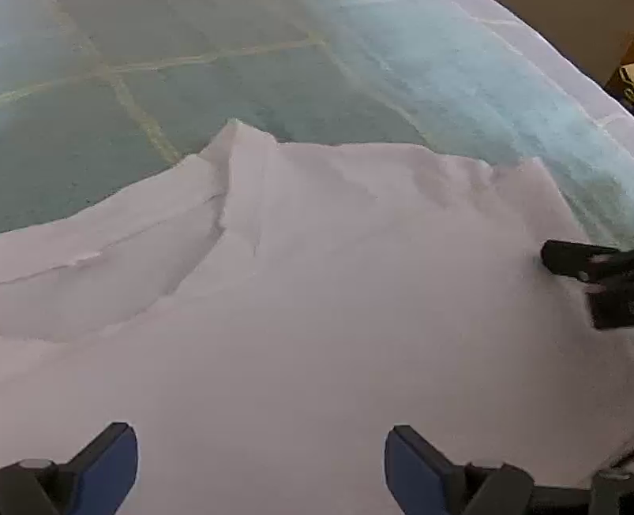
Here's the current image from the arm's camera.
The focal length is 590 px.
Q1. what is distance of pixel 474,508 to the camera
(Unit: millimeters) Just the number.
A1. 80

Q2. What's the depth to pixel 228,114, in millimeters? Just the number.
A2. 302

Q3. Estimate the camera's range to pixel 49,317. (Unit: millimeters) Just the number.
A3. 193

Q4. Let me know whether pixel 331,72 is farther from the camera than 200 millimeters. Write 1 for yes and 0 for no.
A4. 1

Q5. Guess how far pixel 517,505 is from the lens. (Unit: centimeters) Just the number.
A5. 8.1

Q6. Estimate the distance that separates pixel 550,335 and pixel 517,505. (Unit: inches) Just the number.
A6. 7.7

